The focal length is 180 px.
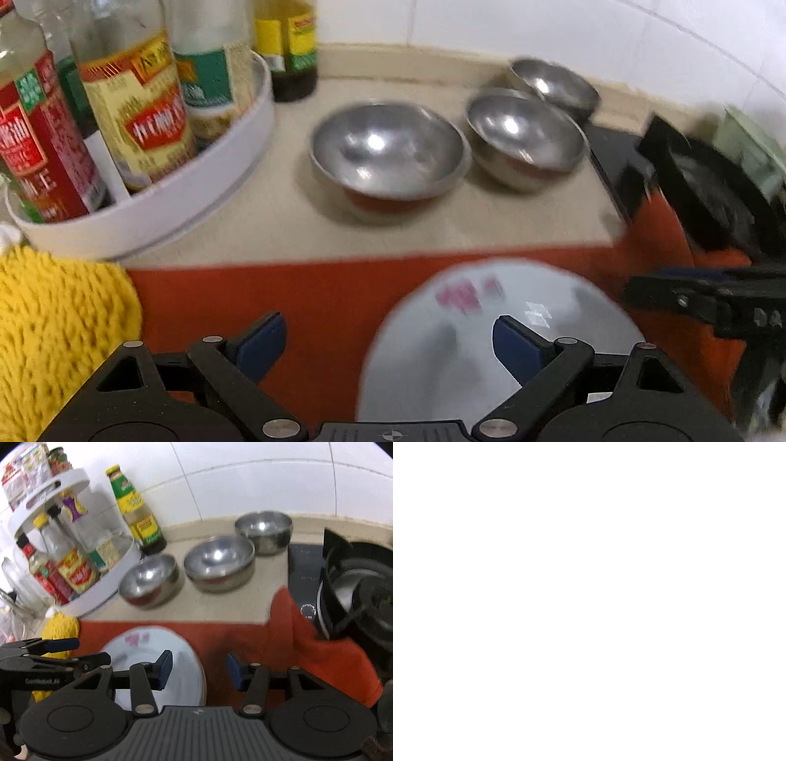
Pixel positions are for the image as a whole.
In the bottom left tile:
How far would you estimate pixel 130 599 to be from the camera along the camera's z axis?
0.913 feet

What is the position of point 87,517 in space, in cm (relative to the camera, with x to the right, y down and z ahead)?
(-22.6, -19.4, 28.5)

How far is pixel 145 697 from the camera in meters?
0.064

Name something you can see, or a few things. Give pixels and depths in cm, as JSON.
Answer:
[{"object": "red cloth", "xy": [245, 638], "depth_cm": 21.5}, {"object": "beige counter", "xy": [220, 603], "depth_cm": 27.5}]

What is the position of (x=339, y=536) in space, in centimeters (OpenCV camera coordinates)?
(19.4, -10.5, 18.1)

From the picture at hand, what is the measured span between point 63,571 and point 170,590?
0.781 ft

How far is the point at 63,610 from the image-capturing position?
0.362 m

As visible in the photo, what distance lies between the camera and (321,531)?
0.306m

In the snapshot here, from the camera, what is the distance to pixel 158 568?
0.330 metres

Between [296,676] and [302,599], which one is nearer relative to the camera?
[296,676]

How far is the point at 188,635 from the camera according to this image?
246 millimetres

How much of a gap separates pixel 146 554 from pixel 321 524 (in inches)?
17.24

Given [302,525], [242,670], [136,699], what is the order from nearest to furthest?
[136,699], [242,670], [302,525]

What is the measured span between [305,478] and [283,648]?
0.341 metres

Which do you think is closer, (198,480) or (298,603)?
(298,603)

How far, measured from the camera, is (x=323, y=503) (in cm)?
26.6

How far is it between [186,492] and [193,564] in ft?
0.707

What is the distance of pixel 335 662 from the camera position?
0.403 ft
